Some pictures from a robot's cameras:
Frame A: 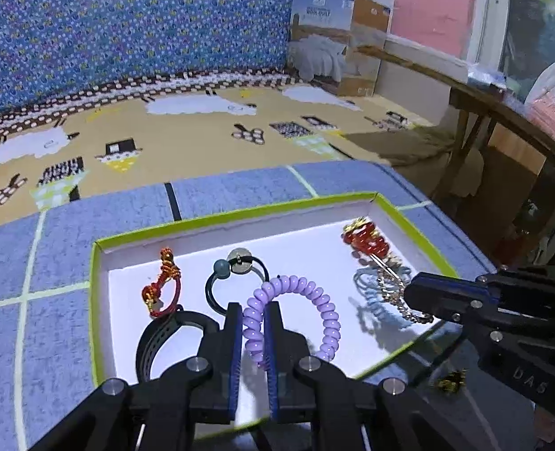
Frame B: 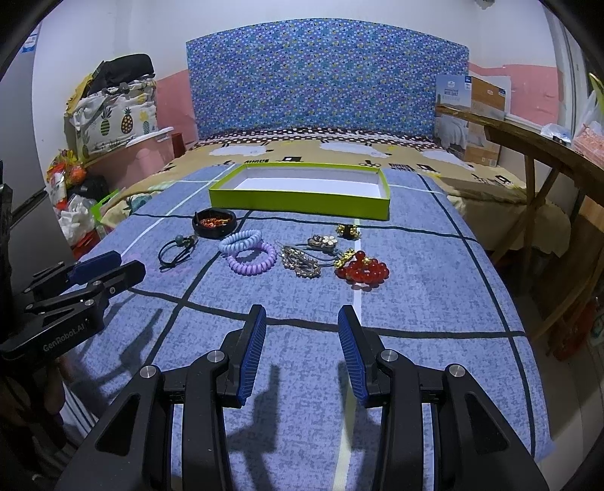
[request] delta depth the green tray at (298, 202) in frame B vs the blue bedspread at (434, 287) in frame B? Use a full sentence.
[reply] The green tray at (298, 202) in frame B sits deeper in the scene than the blue bedspread at (434, 287) in frame B, by 4.7 inches.
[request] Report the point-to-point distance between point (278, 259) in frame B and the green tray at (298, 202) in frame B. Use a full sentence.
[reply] The actual distance between point (278, 259) in frame B and the green tray at (298, 202) in frame B is close to 4.3 inches.
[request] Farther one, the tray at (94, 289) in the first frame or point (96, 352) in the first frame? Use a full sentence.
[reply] Between the tray at (94, 289) in the first frame and point (96, 352) in the first frame, the object deeper in the scene is the tray at (94, 289) in the first frame.
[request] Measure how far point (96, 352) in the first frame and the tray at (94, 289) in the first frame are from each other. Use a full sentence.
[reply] The estimated distance from the tray at (94, 289) in the first frame to point (96, 352) in the first frame is 1.9 inches.
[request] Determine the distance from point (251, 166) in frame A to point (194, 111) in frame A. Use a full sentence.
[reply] The distance from point (251, 166) in frame A to point (194, 111) in frame A is 14.9 inches.
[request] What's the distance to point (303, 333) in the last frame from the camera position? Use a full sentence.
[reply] The image puts point (303, 333) in the last frame at a depth of 6.8 inches.
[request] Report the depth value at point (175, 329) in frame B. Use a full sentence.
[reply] The distance from the camera to point (175, 329) in frame B comes out to 6.7 inches.
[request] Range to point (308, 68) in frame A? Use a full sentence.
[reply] The range from the camera to point (308, 68) in frame A is 47.0 inches.
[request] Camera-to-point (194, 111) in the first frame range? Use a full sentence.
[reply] Along the camera's viewing axis, point (194, 111) in the first frame is 28.7 inches out.
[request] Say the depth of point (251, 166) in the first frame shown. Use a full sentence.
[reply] Point (251, 166) in the first frame shown appears at a camera distance of 19.5 inches.
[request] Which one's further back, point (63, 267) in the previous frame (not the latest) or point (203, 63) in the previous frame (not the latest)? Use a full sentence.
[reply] Between point (203, 63) in the previous frame (not the latest) and point (63, 267) in the previous frame (not the latest), the one that lies farther from the camera is point (203, 63) in the previous frame (not the latest).
